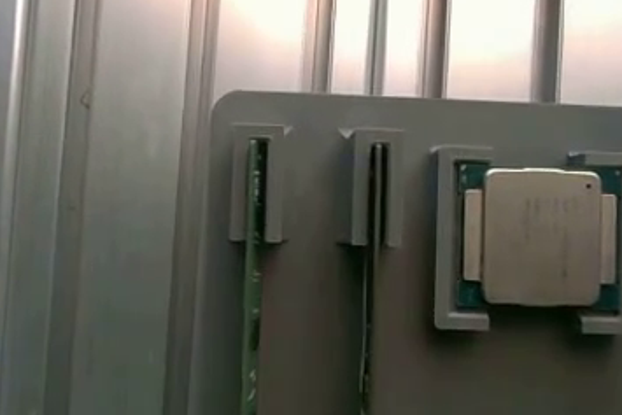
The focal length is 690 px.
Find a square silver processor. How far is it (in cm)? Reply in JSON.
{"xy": [542, 230], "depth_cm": 21.6}
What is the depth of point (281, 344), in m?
0.226
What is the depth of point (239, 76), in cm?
23.5
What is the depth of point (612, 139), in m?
0.233
